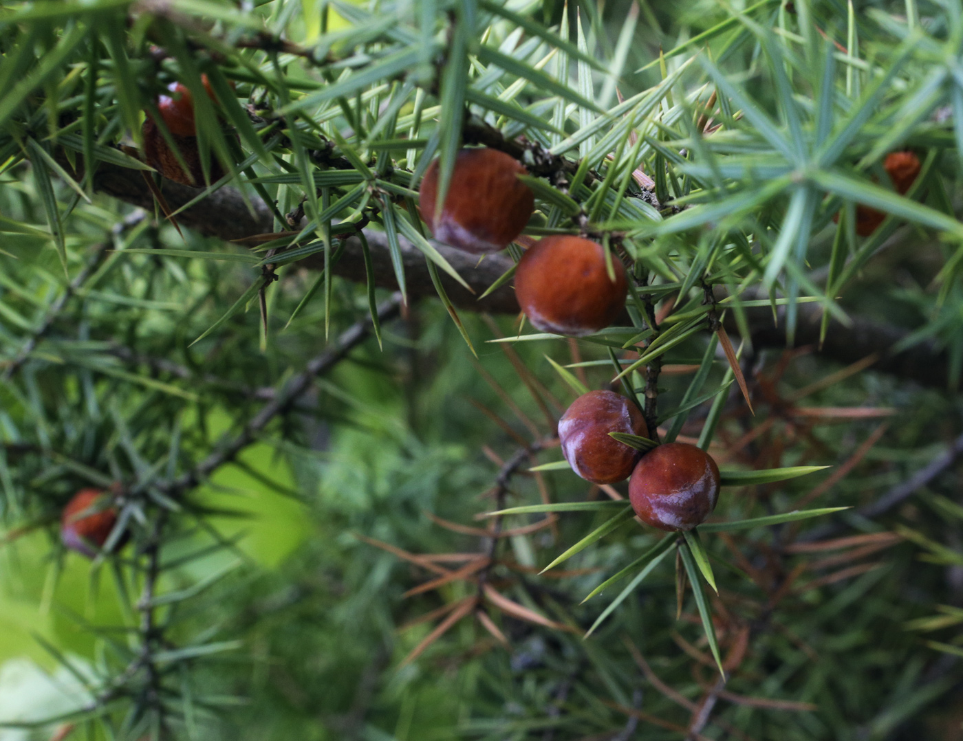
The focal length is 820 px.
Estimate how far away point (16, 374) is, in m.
0.100
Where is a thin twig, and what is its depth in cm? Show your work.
Location: (284, 397)
Edge pixels: (166, 492), (399, 295)
Apparent size = √((399 - 166)² + (492 - 295)²) = 305 px
True size ≈ 3.8 cm
Distance = focal length × true size / apparent size = 820 × 3.8 / 305 = 10.2 cm
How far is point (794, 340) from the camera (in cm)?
10.1
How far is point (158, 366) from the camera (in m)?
0.105
